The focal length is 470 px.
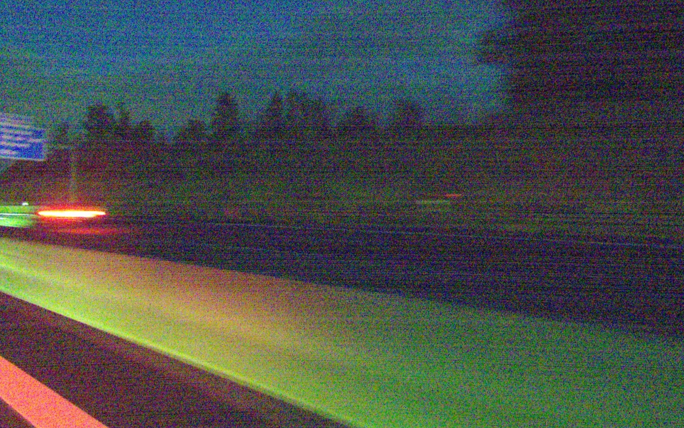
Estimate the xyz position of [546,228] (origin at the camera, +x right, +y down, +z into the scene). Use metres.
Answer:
(9.15, 0.63, 21.97)

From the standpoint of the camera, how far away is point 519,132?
101ft

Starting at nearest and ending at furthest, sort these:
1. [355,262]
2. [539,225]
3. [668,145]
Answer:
[355,262] < [539,225] < [668,145]

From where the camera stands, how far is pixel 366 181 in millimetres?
32069

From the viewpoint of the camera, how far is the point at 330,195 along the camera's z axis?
32.0 meters

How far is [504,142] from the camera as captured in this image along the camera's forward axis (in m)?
30.2

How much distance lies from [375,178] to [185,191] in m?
20.2

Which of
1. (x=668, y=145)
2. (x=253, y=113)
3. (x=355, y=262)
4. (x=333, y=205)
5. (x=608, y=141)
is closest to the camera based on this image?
(x=355, y=262)

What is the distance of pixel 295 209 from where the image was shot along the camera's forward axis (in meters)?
32.5

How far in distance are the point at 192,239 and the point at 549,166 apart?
1932 cm

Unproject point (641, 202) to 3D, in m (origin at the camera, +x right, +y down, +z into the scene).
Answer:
(13.02, -0.51, 21.60)

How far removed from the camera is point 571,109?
3376 centimetres

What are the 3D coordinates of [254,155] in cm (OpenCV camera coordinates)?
(-874, -565, 4568)

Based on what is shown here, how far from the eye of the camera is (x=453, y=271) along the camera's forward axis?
973cm

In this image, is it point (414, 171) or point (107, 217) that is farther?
point (414, 171)

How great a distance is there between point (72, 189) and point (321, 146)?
3272 centimetres

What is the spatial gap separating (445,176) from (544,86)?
64.7 feet

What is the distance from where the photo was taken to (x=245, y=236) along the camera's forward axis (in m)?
18.5

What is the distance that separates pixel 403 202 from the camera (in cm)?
2837

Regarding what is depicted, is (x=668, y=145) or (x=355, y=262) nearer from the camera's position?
(x=355, y=262)

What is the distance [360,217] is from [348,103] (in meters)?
35.6

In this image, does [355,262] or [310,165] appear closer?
[355,262]

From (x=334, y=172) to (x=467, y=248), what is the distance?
22.5m
